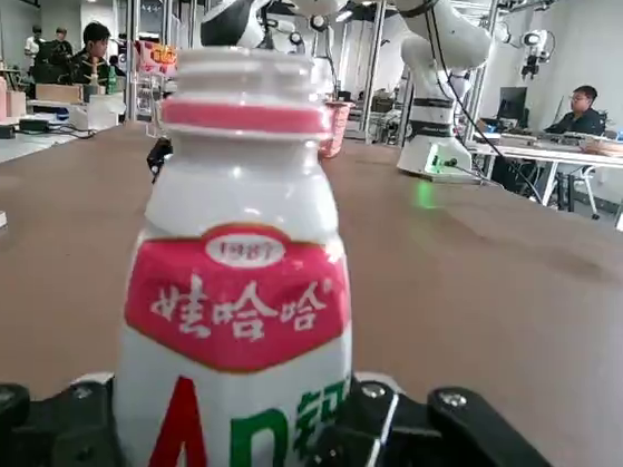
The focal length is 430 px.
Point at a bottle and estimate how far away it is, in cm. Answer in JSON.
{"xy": [233, 377], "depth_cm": 7.9}
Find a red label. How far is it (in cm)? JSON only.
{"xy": [240, 299], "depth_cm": 7.9}
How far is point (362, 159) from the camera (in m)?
1.397
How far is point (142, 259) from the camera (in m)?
0.084
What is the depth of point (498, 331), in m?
0.392
